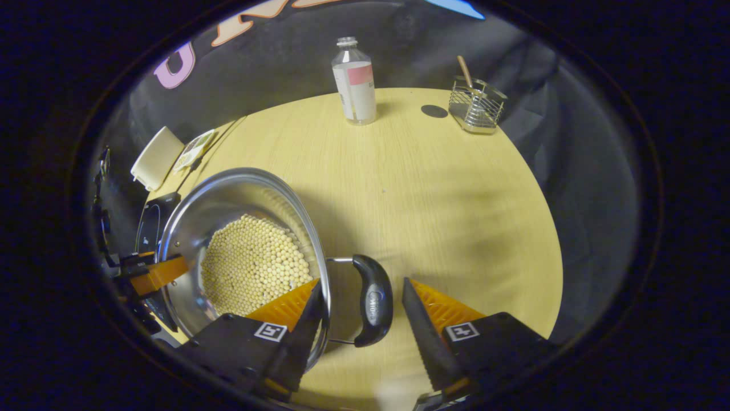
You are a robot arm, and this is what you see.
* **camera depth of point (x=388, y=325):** 10.1cm
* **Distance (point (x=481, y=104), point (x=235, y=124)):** 61.3cm
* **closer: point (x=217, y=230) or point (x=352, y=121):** point (x=217, y=230)
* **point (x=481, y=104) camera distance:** 20.8cm
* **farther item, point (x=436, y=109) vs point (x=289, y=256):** point (x=436, y=109)
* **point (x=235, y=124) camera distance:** 38.5cm
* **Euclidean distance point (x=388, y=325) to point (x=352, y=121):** 32.9cm
